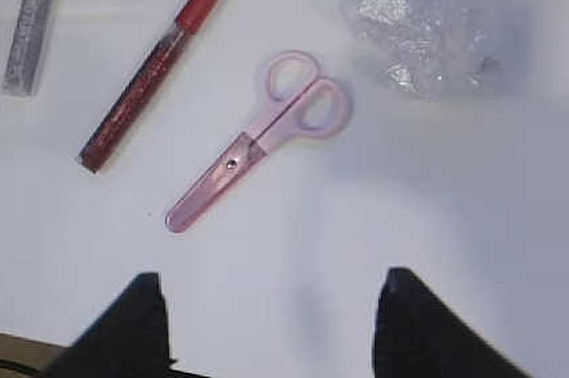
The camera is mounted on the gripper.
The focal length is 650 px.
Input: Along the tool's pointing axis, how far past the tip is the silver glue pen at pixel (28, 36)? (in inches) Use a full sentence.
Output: Counting only the direction the gripper points, the silver glue pen at pixel (28, 36) is ahead of the jaw tips by 11.4 in.
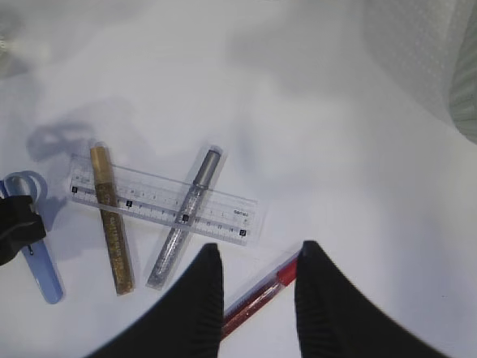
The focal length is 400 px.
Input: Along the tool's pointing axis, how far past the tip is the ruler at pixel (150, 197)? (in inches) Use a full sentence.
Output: Counting only the direction the gripper points, the ruler at pixel (150, 197) is ahead of the jaw tips by 8.2 in.
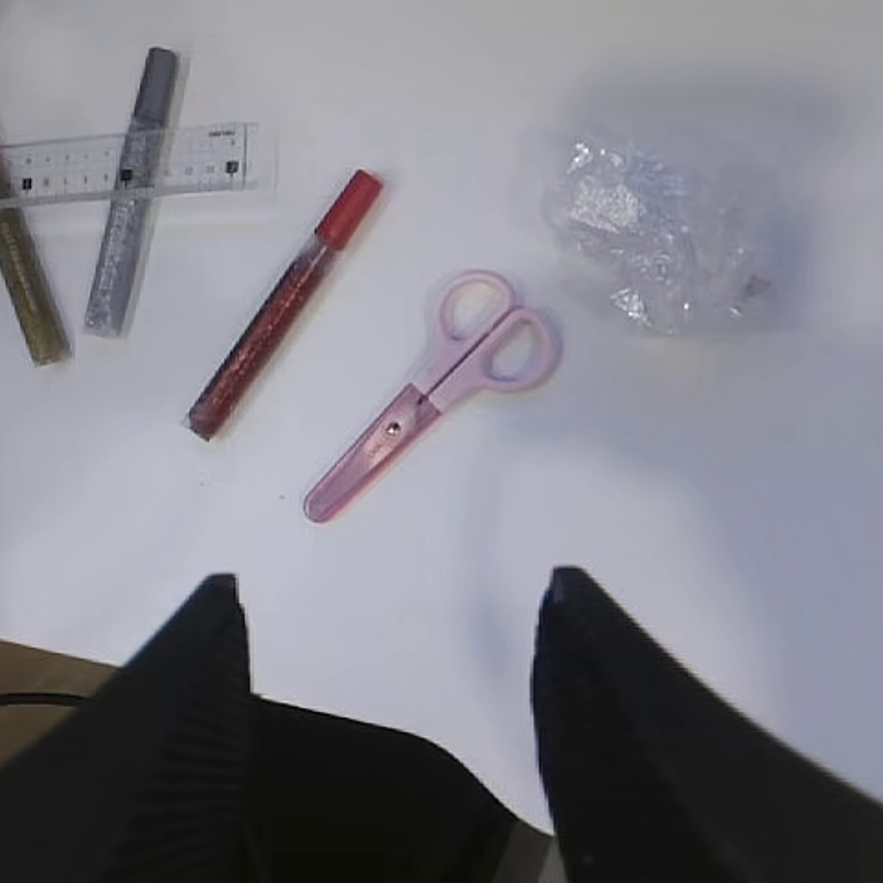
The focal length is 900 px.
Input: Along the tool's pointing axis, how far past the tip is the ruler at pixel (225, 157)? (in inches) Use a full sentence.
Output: Counting only the direction the gripper points, the ruler at pixel (225, 157) is ahead of the jaw tips by 11.7 in.
